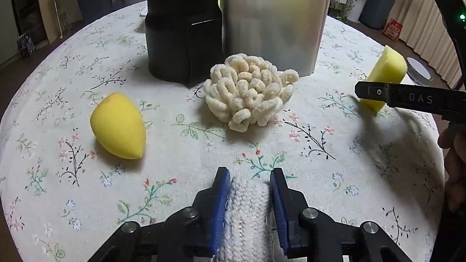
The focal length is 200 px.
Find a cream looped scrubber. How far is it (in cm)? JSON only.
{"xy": [249, 90], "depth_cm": 13.8}
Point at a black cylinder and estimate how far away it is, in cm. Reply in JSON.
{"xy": [182, 23], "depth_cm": 15.1}
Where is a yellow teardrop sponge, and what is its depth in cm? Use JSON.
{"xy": [118, 125], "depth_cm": 10.9}
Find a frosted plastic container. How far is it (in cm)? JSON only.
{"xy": [274, 13], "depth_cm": 15.8}
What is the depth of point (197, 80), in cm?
18.7
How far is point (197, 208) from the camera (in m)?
0.084
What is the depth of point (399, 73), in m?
0.149
